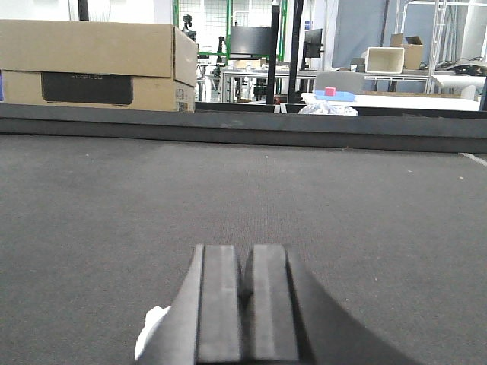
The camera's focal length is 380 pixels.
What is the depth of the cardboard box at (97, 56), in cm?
96.6
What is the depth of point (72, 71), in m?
0.99
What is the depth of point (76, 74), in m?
1.00
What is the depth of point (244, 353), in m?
0.07
